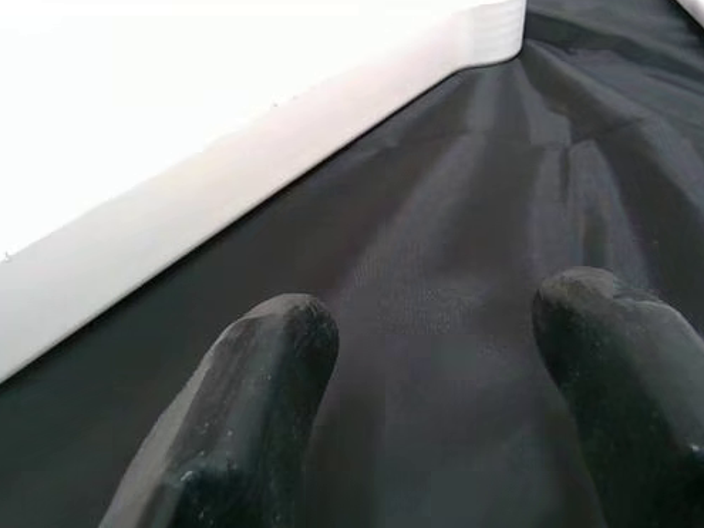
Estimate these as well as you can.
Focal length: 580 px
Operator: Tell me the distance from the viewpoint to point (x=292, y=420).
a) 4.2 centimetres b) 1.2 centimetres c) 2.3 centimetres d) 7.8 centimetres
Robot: d)
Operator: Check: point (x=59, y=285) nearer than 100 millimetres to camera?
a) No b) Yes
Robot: a)
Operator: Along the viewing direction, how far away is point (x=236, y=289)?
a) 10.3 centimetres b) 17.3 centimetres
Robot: b)
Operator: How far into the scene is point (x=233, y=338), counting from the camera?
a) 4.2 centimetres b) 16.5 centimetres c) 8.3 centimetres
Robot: c)
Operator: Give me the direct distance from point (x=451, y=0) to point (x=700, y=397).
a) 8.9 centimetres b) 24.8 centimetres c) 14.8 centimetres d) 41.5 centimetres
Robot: b)
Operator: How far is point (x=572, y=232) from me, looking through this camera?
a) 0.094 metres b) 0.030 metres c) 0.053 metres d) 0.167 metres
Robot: d)
